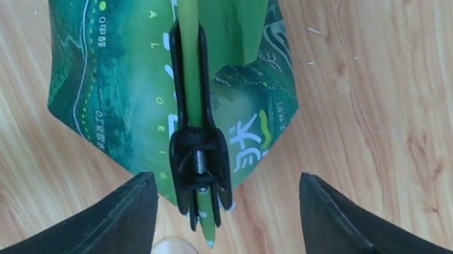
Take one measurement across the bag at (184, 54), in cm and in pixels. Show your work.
Actual size ≈ 15.0 cm
Opposite edges: (52, 58), (289, 51)
Size in the image = √((289 - 52)² + (58 - 51)²) = 237 px
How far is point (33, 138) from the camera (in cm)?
31.8
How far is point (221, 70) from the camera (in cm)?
21.3
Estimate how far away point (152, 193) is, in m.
0.144
